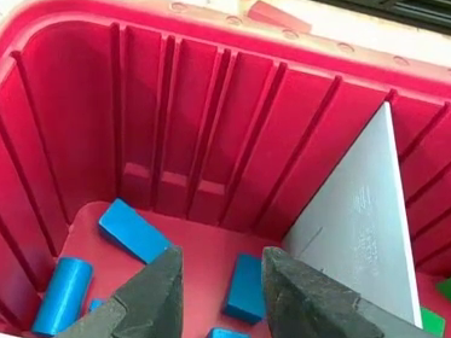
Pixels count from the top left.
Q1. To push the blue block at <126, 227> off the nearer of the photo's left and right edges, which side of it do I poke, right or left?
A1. Right

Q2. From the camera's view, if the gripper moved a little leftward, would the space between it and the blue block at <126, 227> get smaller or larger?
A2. Smaller

